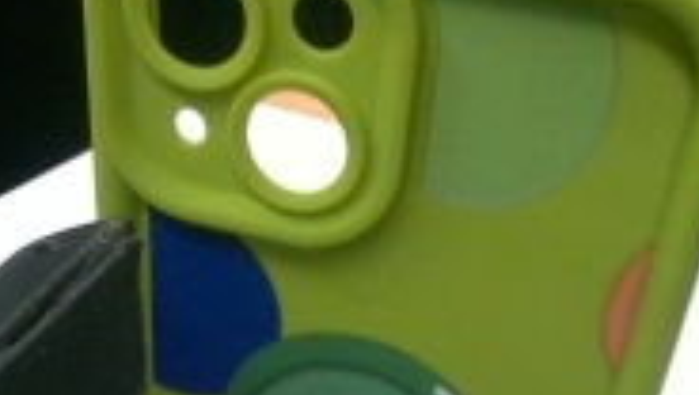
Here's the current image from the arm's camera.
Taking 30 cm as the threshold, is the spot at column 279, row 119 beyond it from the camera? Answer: yes
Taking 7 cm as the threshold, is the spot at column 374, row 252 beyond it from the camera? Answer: yes
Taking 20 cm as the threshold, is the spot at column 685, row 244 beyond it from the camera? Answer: no
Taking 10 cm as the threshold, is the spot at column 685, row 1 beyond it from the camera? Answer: no
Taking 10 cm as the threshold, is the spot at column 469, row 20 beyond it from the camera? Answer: no
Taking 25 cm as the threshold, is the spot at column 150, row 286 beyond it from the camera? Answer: no
